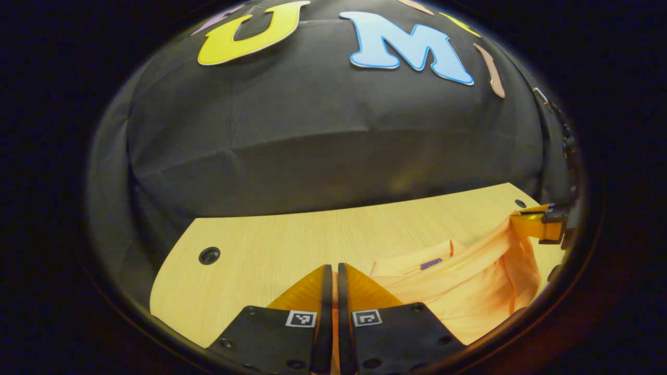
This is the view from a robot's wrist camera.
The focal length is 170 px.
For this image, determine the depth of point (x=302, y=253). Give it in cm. 26.2
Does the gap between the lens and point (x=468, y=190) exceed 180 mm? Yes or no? Yes
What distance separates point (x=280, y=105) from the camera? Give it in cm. 26.6
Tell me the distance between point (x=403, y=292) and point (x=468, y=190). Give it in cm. 45.5
